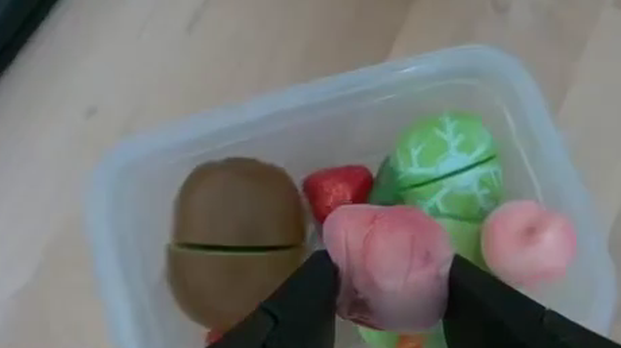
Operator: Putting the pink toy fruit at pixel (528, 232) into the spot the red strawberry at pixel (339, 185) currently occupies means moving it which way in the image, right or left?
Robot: Left.
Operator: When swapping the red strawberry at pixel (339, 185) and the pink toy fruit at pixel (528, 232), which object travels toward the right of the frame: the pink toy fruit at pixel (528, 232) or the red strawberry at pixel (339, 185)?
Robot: The red strawberry.
